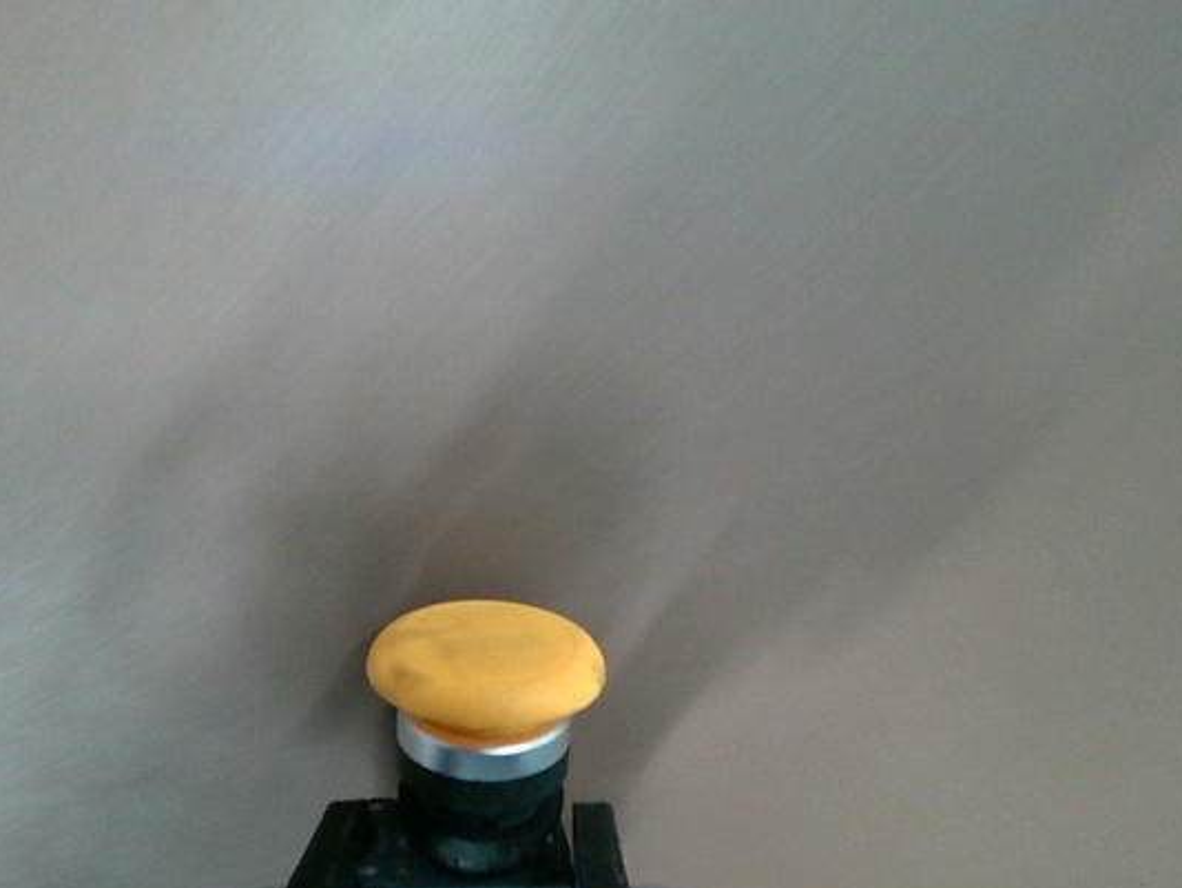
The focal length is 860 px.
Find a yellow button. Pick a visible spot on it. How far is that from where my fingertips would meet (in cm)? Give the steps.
Where the fingertips would meet: pixel (468, 847), depth ~ 16.4 cm
Yellow button: pixel (488, 674), depth ~ 12.5 cm
Ahead = object depth - fingertip depth = 12.5 - 16.4 = -3.9 cm
Right of the fingertips ~ 0.5 cm
Down from the fingertips ~ -3.9 cm
Distance = sqrt(ahead**2 + right**2 + down**2) = sqrt((-3.9)**2 + 0.5**2 + (-3.9)**2) = 5.5 cm
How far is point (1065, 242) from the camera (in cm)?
16.5
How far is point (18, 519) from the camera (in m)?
0.148
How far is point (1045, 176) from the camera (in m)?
0.161
